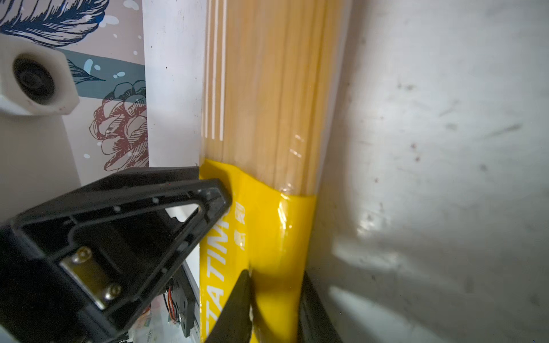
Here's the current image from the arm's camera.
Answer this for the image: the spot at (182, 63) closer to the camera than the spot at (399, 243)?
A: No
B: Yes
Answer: A
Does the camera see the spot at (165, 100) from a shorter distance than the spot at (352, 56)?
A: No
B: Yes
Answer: A
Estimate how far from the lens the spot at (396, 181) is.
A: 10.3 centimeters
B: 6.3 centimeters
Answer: B
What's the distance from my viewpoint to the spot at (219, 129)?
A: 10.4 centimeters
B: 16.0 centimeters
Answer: A
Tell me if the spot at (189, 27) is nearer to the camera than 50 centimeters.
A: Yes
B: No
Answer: A
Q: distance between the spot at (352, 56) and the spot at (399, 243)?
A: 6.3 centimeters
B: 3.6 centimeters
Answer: A
